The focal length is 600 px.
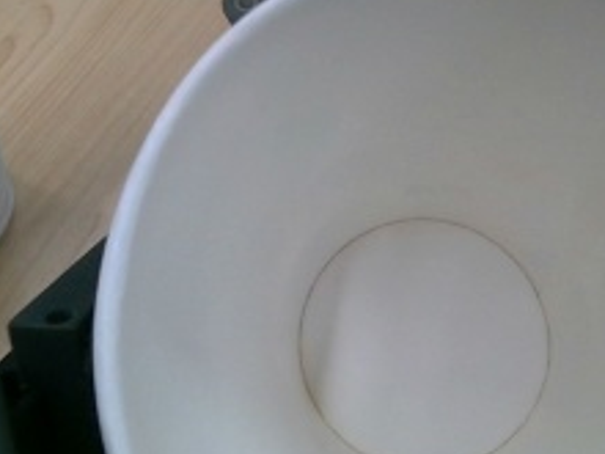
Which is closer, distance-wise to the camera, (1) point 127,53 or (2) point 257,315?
(2) point 257,315

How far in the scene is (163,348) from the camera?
2.87 inches

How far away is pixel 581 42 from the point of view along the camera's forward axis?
75mm

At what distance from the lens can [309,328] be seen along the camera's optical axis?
4.82 inches

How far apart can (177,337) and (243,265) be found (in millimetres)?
17

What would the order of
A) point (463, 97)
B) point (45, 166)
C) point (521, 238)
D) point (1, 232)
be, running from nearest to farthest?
1. point (463, 97)
2. point (521, 238)
3. point (1, 232)
4. point (45, 166)

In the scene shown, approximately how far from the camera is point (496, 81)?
85mm

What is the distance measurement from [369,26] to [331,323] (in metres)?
0.065

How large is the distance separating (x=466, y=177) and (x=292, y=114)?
4.0 centimetres

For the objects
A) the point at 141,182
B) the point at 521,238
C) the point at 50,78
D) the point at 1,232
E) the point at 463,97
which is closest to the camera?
the point at 141,182

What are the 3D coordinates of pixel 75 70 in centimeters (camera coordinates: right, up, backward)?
(-11.6, 8.2, -32.7)

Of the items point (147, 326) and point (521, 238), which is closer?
point (147, 326)

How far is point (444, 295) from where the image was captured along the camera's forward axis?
123mm

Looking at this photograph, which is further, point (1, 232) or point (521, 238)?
point (1, 232)

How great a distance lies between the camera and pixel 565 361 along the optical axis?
10.7cm

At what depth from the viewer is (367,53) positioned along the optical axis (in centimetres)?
8.1

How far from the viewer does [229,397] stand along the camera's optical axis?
0.084 meters

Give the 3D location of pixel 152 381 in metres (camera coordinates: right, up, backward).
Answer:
(-0.017, -0.017, -0.070)

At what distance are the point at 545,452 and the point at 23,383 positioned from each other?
3.18 inches

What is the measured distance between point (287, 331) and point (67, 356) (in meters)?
0.047

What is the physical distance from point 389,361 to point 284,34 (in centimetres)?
7.4

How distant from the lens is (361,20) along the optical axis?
77 millimetres

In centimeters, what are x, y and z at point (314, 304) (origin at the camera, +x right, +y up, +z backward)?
(0.3, -1.6, -12.3)
